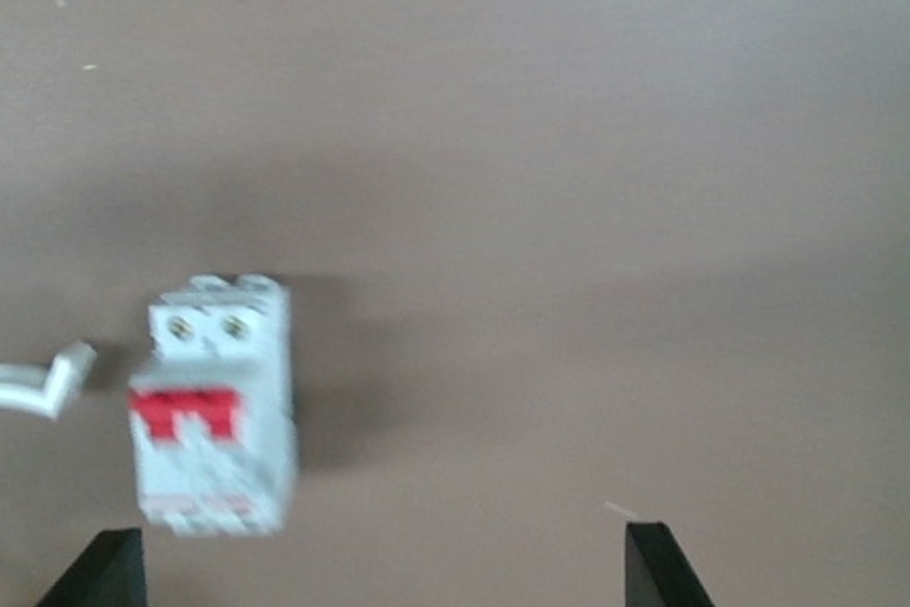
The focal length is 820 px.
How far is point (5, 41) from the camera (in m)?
0.285
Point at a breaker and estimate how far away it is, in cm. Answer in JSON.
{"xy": [213, 409], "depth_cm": 24.3}
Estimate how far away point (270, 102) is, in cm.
29.1
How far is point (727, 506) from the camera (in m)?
0.325
